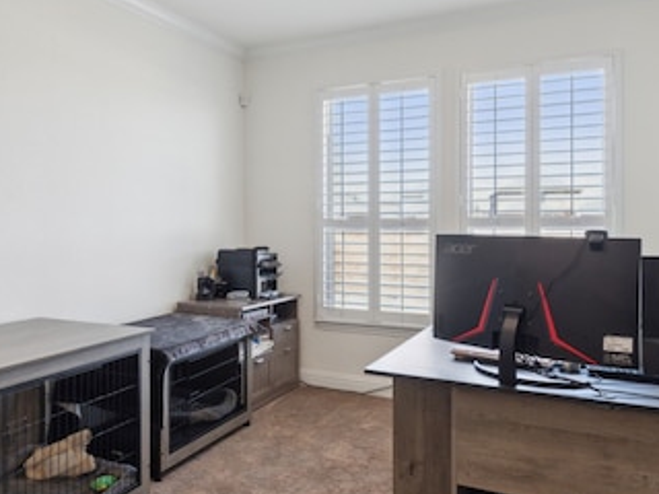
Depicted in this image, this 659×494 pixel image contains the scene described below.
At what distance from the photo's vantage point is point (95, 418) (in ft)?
8.99

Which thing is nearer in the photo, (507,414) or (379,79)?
(507,414)

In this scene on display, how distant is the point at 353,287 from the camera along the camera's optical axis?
4.58 meters

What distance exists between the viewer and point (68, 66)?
3.08 meters

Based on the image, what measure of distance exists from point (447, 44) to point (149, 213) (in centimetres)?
230

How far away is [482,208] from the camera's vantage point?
4.18 m

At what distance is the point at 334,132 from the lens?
180 inches

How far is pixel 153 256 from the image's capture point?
150 inches

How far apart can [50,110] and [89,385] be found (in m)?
1.43

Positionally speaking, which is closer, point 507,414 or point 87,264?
point 507,414

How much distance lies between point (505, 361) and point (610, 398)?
31cm

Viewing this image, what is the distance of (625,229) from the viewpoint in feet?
12.9

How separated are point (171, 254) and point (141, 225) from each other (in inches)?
14.8

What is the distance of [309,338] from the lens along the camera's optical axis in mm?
4702

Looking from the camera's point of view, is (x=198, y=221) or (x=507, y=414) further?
(x=198, y=221)

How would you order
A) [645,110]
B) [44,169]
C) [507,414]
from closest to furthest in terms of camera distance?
[507,414] → [44,169] → [645,110]

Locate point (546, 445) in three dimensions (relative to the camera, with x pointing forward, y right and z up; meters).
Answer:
(2.14, 0.69, -0.64)

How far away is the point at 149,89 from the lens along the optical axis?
372 centimetres

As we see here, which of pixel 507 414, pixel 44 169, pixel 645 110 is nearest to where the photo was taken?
pixel 507 414

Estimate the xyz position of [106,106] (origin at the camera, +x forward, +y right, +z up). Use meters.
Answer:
(3.36, -1.31, 0.82)

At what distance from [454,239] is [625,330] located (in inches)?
23.4

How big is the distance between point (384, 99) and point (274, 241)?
4.42 ft

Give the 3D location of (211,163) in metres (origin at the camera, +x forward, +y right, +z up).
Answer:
(4.40, -0.89, 0.62)
